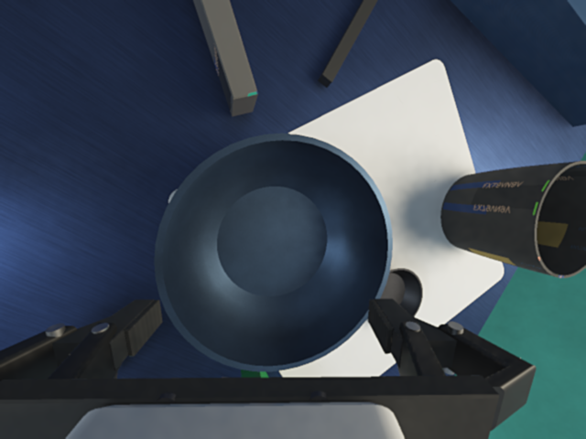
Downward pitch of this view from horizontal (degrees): 73
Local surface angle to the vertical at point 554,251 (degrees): 1
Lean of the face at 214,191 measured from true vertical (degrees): 39
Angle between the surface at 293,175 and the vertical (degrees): 46
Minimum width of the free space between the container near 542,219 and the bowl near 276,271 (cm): 10.1
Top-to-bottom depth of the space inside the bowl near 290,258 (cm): 4.7
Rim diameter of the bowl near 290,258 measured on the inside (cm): 14.5
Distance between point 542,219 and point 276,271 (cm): 27.0
